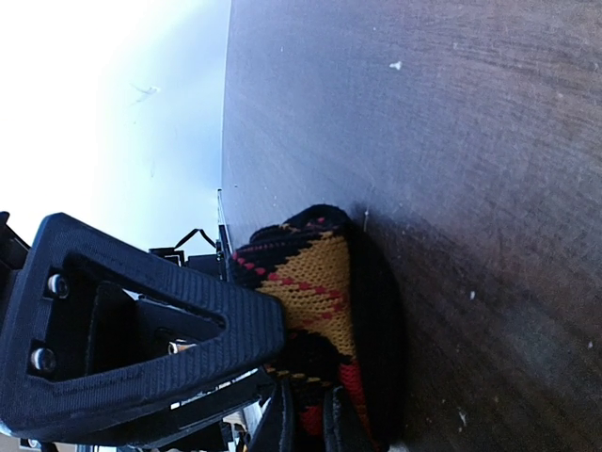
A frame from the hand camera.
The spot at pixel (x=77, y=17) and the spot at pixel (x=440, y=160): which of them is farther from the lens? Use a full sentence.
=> Of the spot at pixel (x=77, y=17) and the spot at pixel (x=440, y=160), the one sitting further away is the spot at pixel (x=77, y=17).
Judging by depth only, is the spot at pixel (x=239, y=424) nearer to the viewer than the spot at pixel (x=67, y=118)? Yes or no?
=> no
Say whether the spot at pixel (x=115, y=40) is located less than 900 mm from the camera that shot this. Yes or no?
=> yes
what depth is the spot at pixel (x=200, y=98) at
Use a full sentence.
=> Looking through the camera, the spot at pixel (x=200, y=98) is about 552 mm away.
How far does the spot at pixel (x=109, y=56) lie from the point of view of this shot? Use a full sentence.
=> From the look of it, the spot at pixel (x=109, y=56) is 450 mm from the camera.
